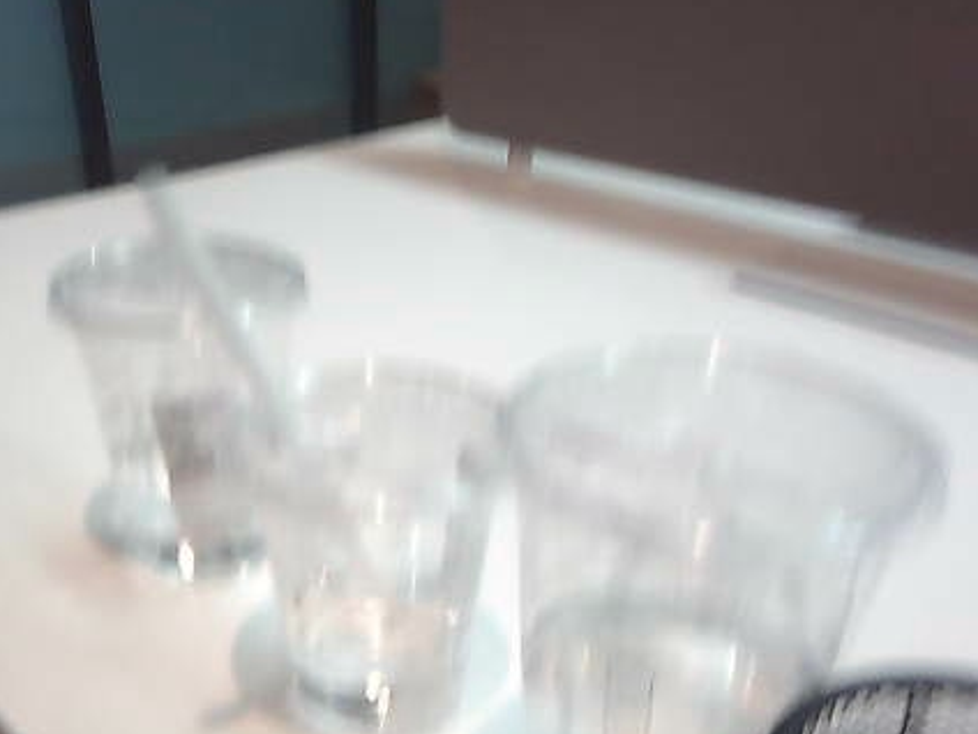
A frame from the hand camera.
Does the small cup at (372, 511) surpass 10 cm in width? no
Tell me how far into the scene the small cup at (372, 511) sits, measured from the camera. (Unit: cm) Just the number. 28.7
